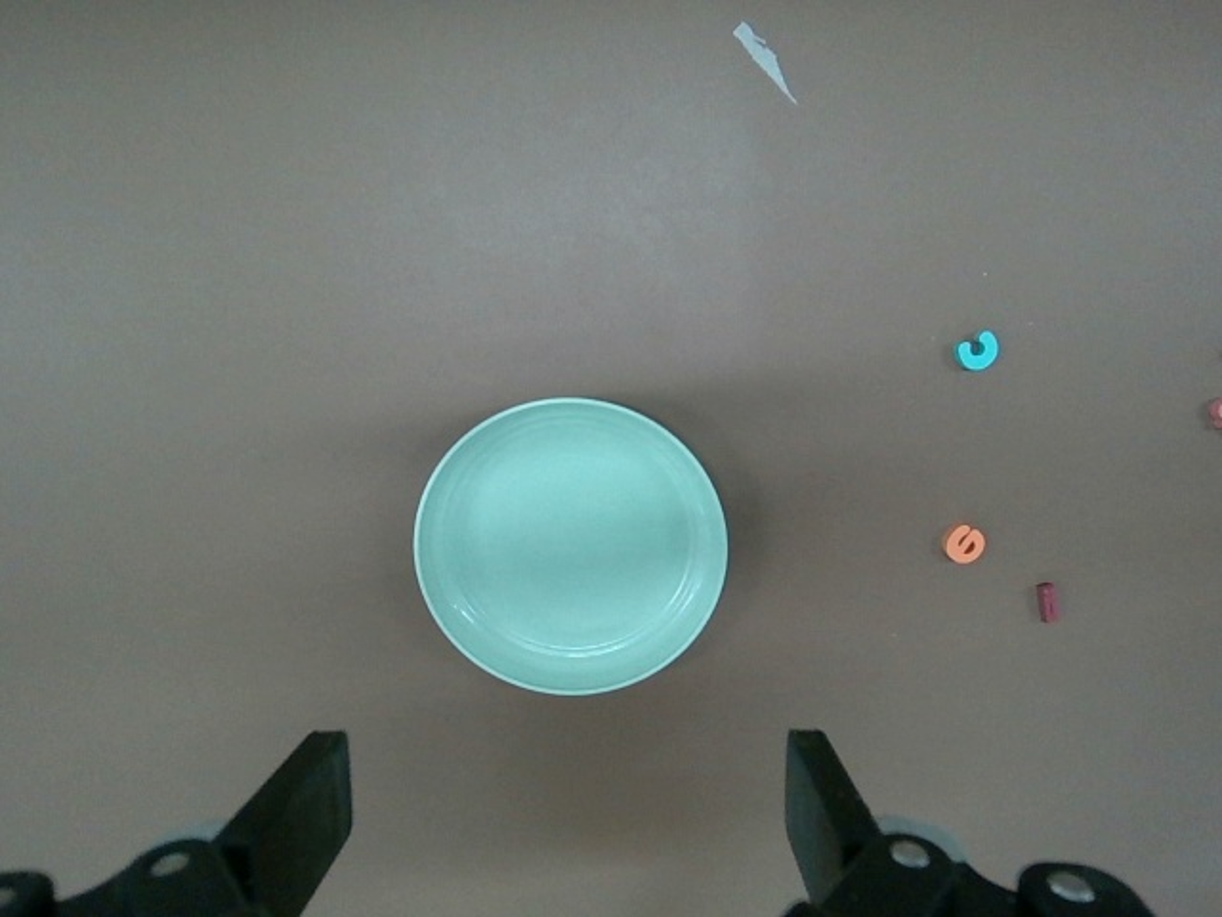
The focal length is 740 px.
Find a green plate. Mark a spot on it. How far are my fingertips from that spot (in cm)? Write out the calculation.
Where the fingertips would meet: pixel (570, 746), depth ≈ 16.4 cm
Green plate: pixel (569, 524), depth ≈ 48.5 cm
Ahead = object depth − fingertip depth = 48.5 − 16.4 = 32.1 cm
Right of the fingertips ≈ -2.0 cm
Down from the fingertips ≈ -2.5 cm
Distance = √(ahead² + right² + down²) = √(32.1² + (-2.0)² + (-2.5)²) = 32.3 cm
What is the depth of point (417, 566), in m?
0.462
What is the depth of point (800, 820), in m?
0.139
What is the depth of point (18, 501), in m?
0.481
